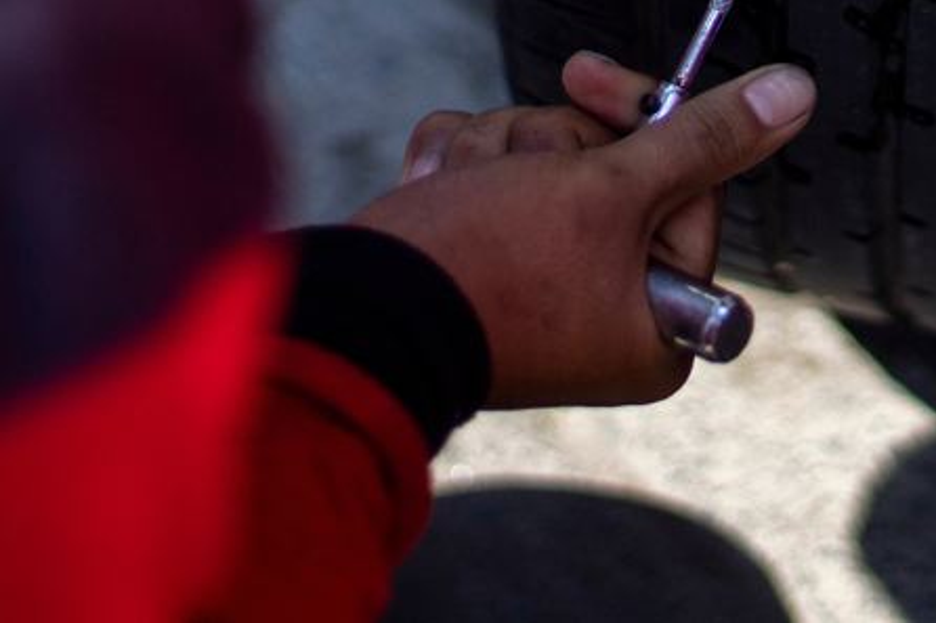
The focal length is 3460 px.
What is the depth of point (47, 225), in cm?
62.5
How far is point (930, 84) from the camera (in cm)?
101.7
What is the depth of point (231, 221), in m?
0.650
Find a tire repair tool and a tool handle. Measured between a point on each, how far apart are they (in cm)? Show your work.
Tire repair tool: pixel (668, 286), depth ≈ 89.5 cm
Tool handle: pixel (699, 315), depth ≈ 89.0 cm
Offset across the image ≈ 1.1 cm
Depth offset = 89.5 − 89.0 = 0.5 cm
Straight-line distance = √(offset across the image² + depth offset²) = √(1.1² + 0.5²) = 1.2 cm
